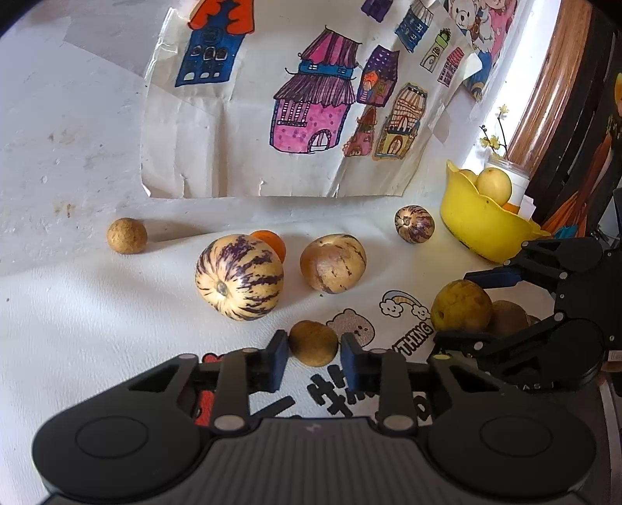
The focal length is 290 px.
the spot at pixel (332, 351) camera distance (millimetres): 153
distance between the spot at pixel (386, 306) and the spot at pixel (259, 294) (millimetres): 129
the spot at pixel (455, 233) camera range (millimetres): 424
depth at the spot at pixel (259, 294) (millimetres): 149
the spot at pixel (386, 306) vs the spot at pixel (164, 94) nearer camera: spot at pixel (164, 94)
